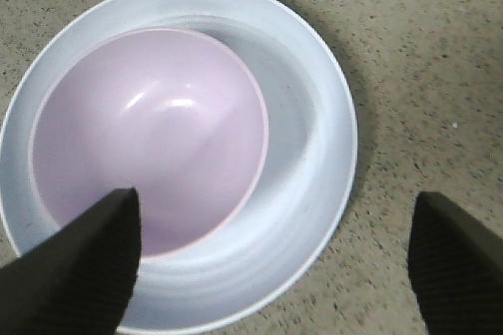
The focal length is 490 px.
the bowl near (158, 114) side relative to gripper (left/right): left
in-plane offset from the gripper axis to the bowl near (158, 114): 8 cm to the left, then 5 cm down
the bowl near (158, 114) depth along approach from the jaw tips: 20 cm
